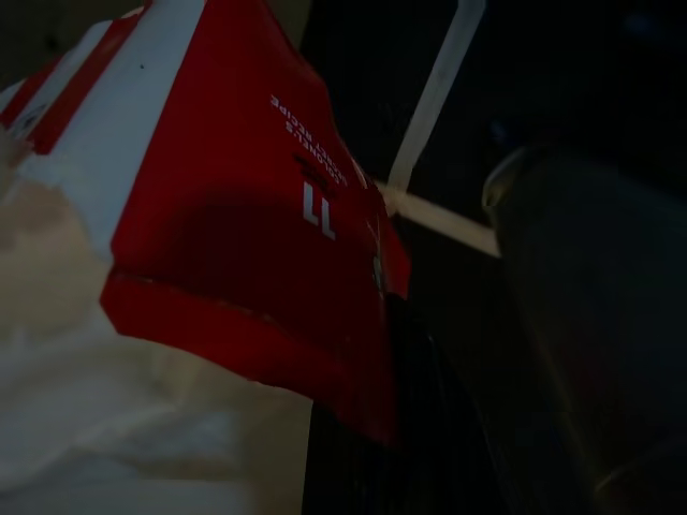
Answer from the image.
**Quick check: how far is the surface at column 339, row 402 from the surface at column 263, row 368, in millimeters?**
approx. 12 mm

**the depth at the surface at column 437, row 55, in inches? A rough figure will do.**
approx. 22 in

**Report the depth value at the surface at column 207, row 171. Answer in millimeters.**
approx. 74 mm

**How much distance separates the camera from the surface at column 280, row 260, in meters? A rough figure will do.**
approx. 0.07 m

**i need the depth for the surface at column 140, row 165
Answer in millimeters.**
approx. 68 mm

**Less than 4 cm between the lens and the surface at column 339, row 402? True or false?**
false

